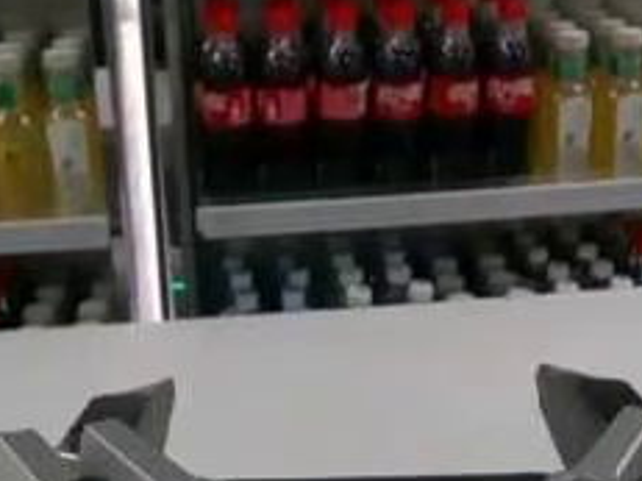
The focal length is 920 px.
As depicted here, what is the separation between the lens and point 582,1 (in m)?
1.332

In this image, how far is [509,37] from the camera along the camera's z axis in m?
1.105

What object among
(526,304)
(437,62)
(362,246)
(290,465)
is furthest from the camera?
(362,246)

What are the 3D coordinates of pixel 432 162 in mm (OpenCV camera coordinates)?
(140, -98, 1153)

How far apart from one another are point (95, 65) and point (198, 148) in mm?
171

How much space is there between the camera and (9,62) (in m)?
1.071

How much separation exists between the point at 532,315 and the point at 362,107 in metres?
0.523

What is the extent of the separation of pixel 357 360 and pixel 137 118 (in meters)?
0.479

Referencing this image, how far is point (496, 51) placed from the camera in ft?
3.646

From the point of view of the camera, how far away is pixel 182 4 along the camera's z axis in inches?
41.58

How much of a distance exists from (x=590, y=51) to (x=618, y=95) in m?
0.068

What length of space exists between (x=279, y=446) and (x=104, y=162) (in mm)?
658

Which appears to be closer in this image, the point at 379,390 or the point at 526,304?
the point at 379,390

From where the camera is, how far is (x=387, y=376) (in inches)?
22.65

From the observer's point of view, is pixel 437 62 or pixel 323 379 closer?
pixel 323 379

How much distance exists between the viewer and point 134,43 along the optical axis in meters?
0.948

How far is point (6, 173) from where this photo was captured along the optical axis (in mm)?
1104

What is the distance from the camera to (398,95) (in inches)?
43.71

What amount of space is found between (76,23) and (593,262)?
0.836 metres

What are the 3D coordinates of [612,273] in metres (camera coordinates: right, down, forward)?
(0.398, 0.045, 1.251)

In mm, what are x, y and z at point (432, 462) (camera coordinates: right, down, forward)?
(58, 116, 488)

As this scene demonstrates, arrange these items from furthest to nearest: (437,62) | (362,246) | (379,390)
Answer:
(362,246)
(437,62)
(379,390)

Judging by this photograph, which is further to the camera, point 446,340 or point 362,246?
point 362,246
